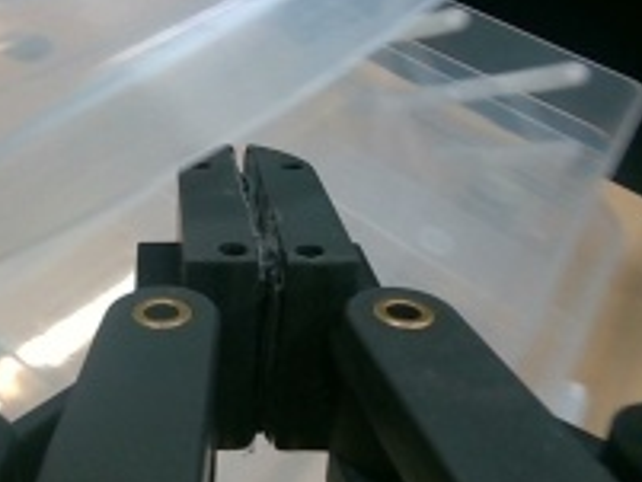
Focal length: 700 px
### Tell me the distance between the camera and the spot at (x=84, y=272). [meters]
Maybe 0.357 m.

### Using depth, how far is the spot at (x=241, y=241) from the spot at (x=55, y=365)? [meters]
About 0.261 m, straight-line.

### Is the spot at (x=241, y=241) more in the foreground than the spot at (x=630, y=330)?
Yes

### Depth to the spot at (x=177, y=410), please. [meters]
About 0.062 m.

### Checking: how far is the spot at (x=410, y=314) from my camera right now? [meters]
Roughly 0.084 m.

